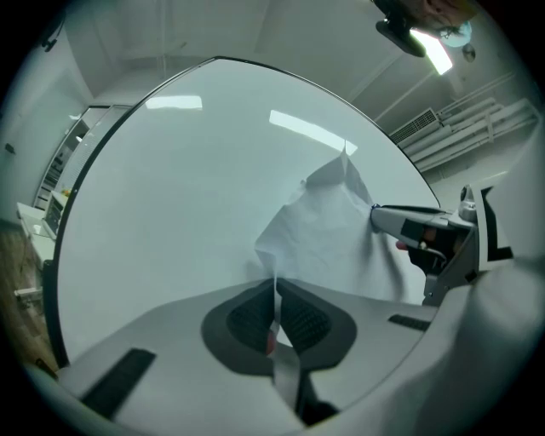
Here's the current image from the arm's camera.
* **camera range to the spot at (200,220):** 4.0 in
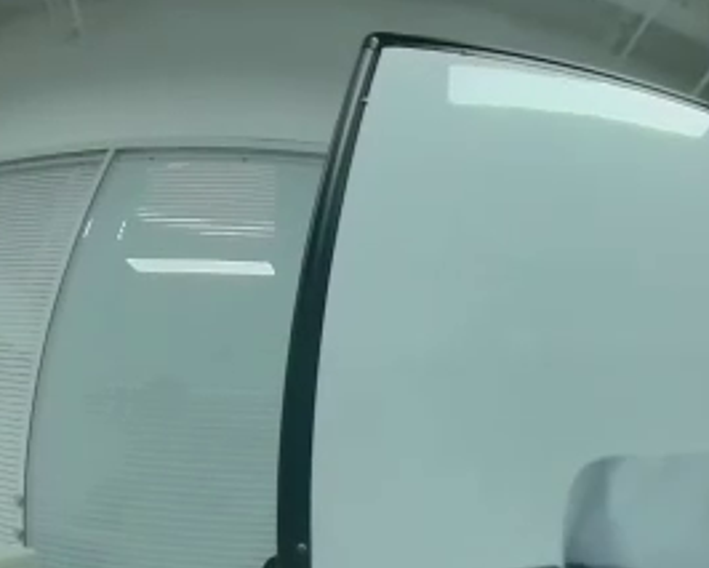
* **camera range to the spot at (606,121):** 14.0 in
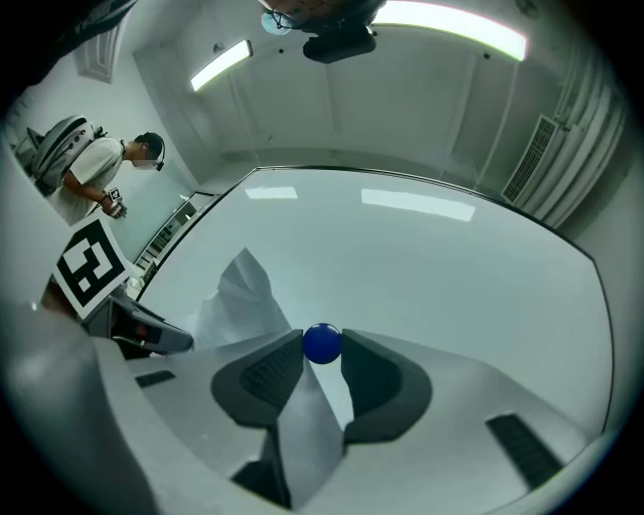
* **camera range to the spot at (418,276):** 6.1 in
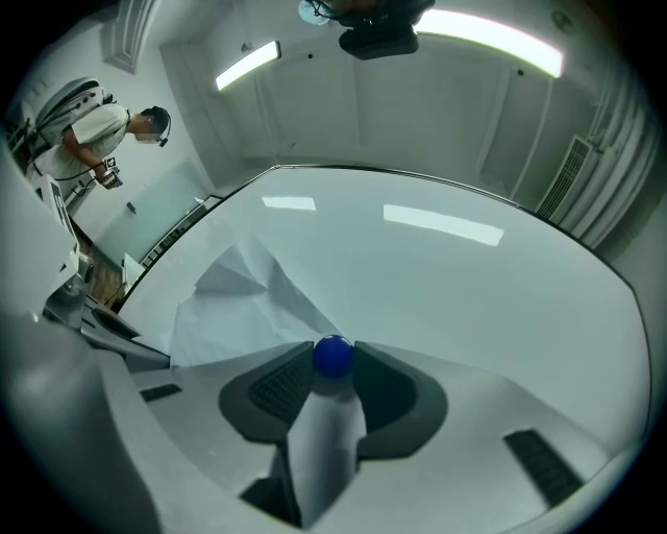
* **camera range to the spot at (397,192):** 8.5 in
